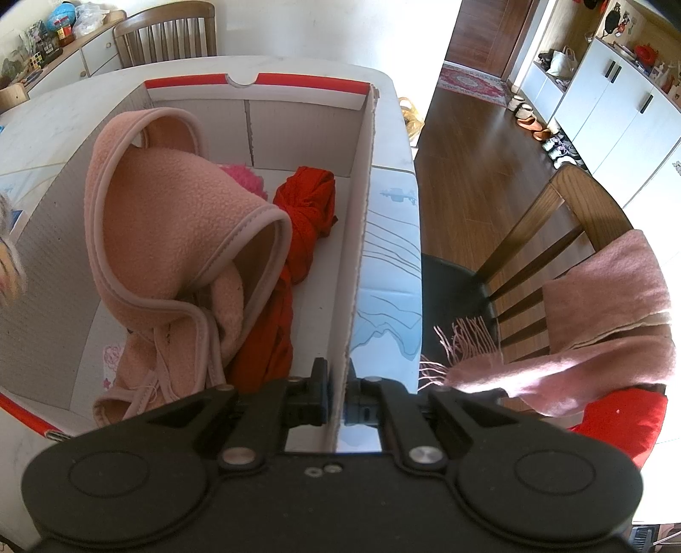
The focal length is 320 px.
1. For this image, is the point at x=266, y=340 less than 5.4 inches away from the camera? Reply YES or NO.
NO.
2. Depth of the point at x=272, y=251 from the viewer, in inches?
It's about 6.8 inches away.
3. Distance of the point at x=277, y=45 from the lens, in inches?
It's 36.1 inches away.
4. How far apart, point to point, are the point at x=277, y=45 and the point at x=522, y=117, in inches?
That's roughly 72.1 inches.
5. How much distance lies between the point at x=272, y=251 and the point at x=266, y=340, point to point, in inches?
My estimate is 2.1 inches.
6. What's the distance to the point at x=317, y=31 from the camera position, in inches?
34.0 inches, roughly.
7. Range to the point at x=268, y=298, in inches?
I'd estimate 7.8 inches.
8. What's the distance to the point at x=313, y=286 from the camera position, in inches?
That's 9.5 inches.
